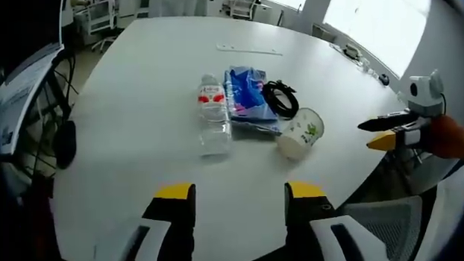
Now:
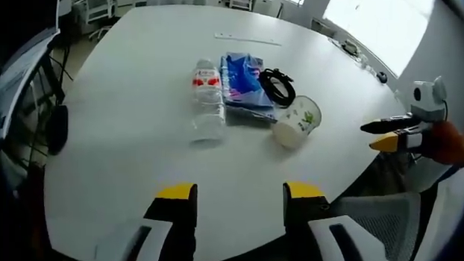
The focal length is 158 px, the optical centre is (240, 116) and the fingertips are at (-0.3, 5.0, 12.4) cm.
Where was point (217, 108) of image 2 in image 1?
[223, 124]
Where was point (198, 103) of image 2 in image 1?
[203, 119]
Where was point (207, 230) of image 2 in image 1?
[210, 239]
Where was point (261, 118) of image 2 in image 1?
[266, 131]
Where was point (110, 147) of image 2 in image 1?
[118, 161]
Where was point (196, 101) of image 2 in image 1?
[202, 117]
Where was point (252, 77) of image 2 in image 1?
[256, 91]
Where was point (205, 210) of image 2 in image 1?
[210, 221]
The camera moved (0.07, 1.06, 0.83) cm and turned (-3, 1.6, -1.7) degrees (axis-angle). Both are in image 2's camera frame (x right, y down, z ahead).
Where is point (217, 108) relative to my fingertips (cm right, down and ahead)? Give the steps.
In image 1: (223, 124)
Lens distortion: small
Corrected for the turn = (223, 124) rotated by (3, -1.6, 1.7) degrees = (218, 115)
Disparity in y = 115 - 108 = 7 px, too small to triangulate
Depth by eye ~ 23.7 cm
Right of the camera = (x - centre x) * depth / focal length = (217 - 240) * 23.7 / 158 = -3.5 cm
Down from the camera = (y - centre y) * depth / focal length = (108 - 116) * 23.7 / 158 = -1.2 cm
From the fingertips = (right, down, depth) - fingertips = (-3.5, -1.2, 23.7) - (-0.3, 5.0, 12.4) = (-3.2, -6.2, 11.3) cm
Between the fingers? no
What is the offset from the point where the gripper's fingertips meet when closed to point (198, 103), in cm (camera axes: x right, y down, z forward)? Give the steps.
In image 1: (203, 119)
Lens distortion: small
Corrected for the turn = (203, 119) rotated by (3, -1.6, 1.7) degrees = (198, 110)
Disparity in y = 110 - 103 = 7 px, too small to triangulate
Depth by eye ~ 23.7 cm
Right of the camera ~ -6.5 cm
Down from the camera ~ -2.0 cm
From the fingertips = (right, down, depth) - fingertips = (-6.5, -2.0, 23.7) - (-0.3, 5.0, 12.4) = (-6.2, -7.0, 11.3) cm
Between the fingers? no
